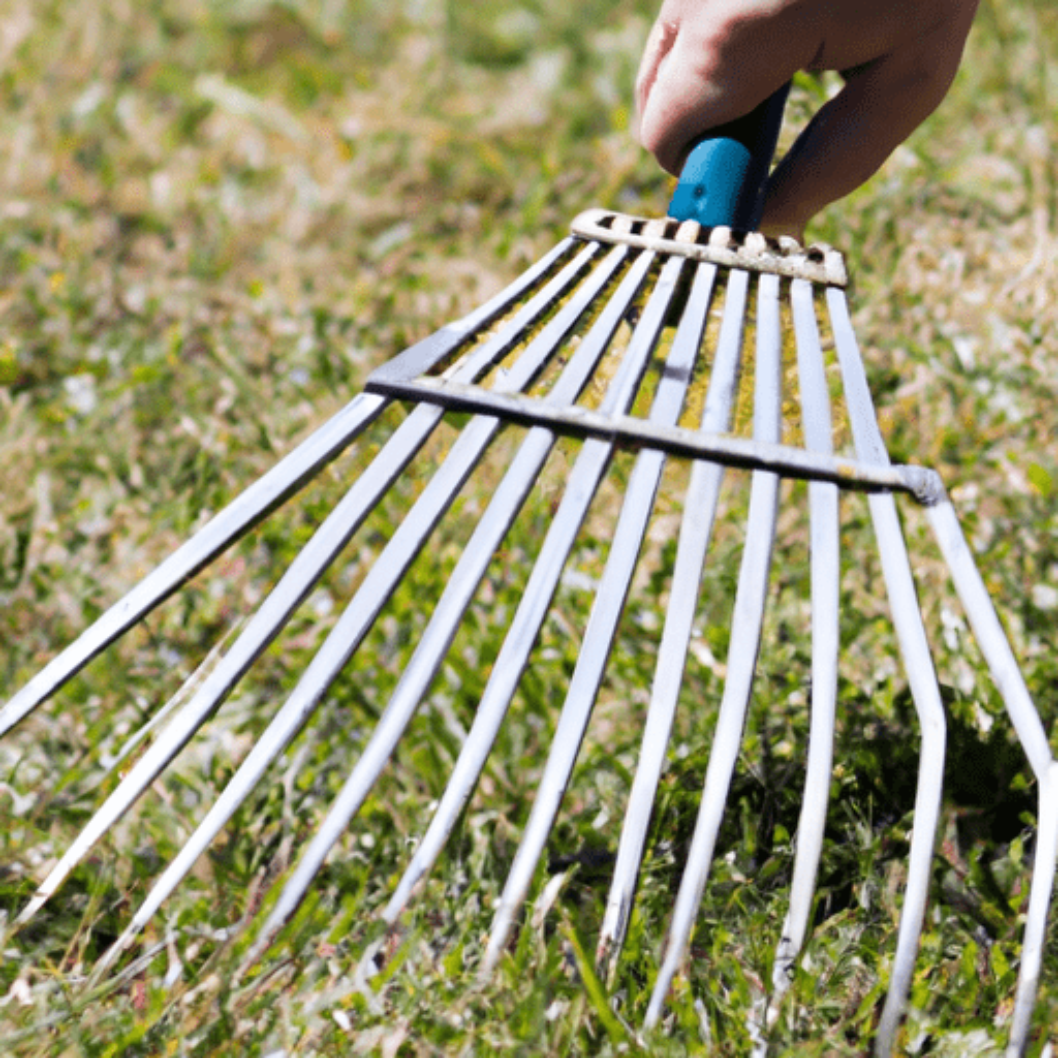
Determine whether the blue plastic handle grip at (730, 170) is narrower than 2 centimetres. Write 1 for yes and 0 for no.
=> 0
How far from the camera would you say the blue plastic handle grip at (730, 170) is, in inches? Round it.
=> 27 inches.
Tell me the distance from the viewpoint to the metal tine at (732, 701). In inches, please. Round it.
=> 21 inches.
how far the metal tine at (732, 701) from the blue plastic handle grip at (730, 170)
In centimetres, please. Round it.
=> 23 centimetres.
